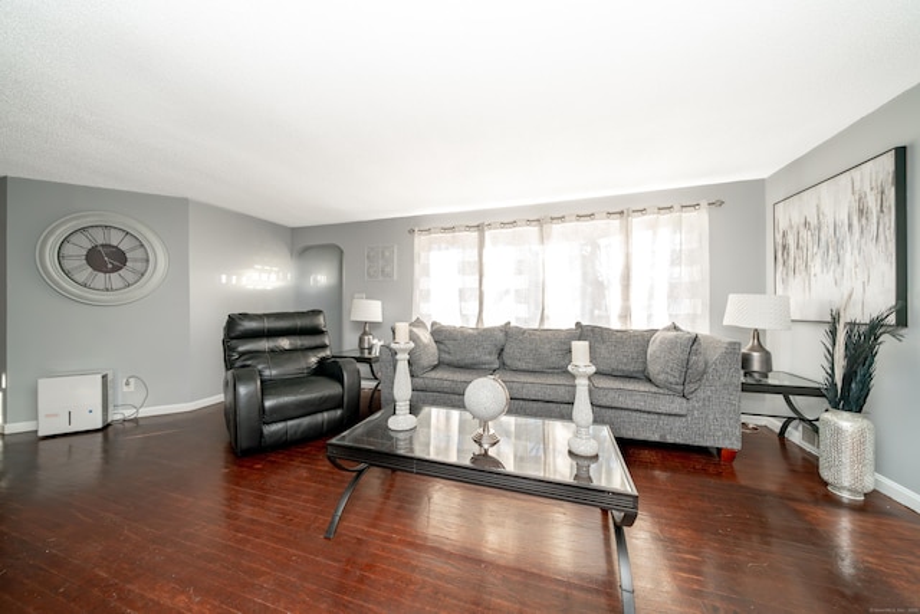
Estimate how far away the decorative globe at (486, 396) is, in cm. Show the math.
Edges: (486, 375), (486, 422)
Real size ~ 23.3 cm
Size in the image = 422 - 375 = 47 px
Focal length ~ 330 px
Distance from the camera = focal length * real size / size in the image = 330 * 23.3 / 47 = 163.6 cm
